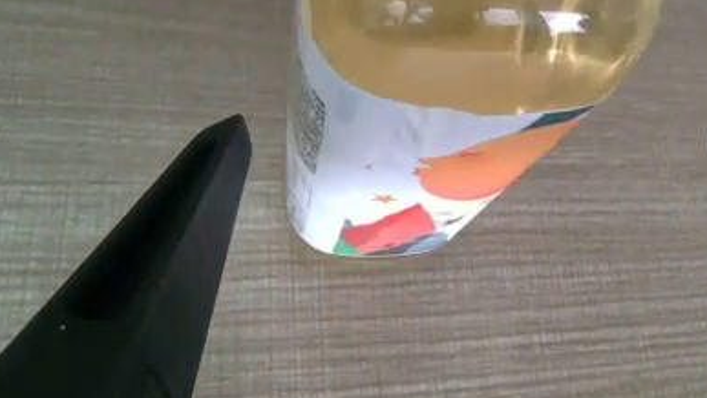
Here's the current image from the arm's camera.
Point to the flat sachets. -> I can't find the flat sachets in this picture.
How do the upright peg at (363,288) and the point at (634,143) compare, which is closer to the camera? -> I don't see any upright peg in this image.
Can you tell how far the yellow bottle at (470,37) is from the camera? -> About 8.9 cm from the camera.
